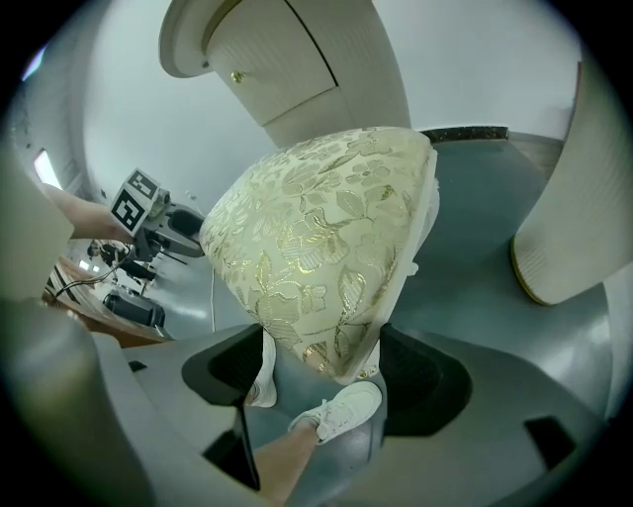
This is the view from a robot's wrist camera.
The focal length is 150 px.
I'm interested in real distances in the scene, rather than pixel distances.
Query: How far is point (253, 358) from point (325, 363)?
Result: 41 mm
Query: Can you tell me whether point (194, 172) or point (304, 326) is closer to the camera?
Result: Point (304, 326)
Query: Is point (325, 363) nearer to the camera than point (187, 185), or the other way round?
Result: Point (325, 363)
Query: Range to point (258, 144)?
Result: 767 mm
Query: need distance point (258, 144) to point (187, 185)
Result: 888 mm
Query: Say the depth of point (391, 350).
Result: 65 mm
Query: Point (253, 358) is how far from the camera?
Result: 68 mm
